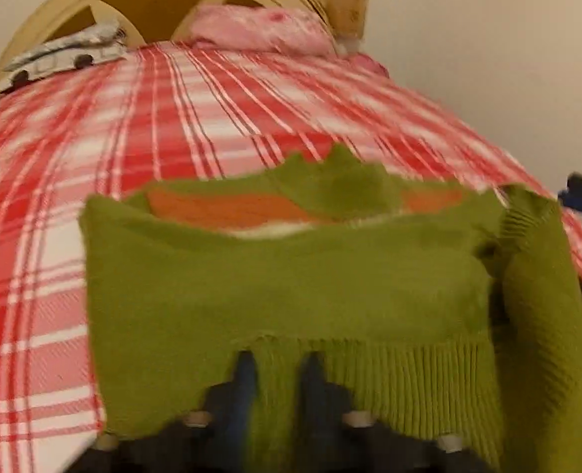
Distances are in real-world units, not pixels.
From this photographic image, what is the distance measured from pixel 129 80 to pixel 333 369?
2.452 feet

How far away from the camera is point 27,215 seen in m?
0.195

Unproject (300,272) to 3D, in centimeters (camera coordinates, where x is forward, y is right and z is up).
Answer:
(16.4, 0.5, -1.9)

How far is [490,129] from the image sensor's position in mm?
1355

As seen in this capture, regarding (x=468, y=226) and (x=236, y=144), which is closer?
(x=468, y=226)

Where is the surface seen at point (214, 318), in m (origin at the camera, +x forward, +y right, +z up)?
(0.132, -0.035, -0.037)

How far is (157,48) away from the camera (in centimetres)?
104.7

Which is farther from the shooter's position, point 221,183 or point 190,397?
point 221,183

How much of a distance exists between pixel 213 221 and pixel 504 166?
0.576 metres

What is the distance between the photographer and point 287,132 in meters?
0.363

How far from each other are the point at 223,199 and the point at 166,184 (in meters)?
0.047

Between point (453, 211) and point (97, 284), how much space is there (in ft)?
0.953

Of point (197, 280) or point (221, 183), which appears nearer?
point (197, 280)

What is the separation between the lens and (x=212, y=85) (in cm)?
53.5

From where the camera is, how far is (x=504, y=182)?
0.419m

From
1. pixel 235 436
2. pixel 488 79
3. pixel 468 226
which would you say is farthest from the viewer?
pixel 488 79

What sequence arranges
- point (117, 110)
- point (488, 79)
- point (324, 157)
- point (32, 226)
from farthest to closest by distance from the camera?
point (488, 79) > point (117, 110) > point (324, 157) > point (32, 226)

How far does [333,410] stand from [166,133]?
345mm

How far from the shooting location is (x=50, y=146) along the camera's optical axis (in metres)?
0.299

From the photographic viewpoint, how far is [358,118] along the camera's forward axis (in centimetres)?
46.9

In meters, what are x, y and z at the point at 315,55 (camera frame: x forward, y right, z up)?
(1.093, 0.108, 0.749)

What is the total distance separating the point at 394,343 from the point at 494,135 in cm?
173.1

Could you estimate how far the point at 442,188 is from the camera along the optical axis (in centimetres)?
31.7
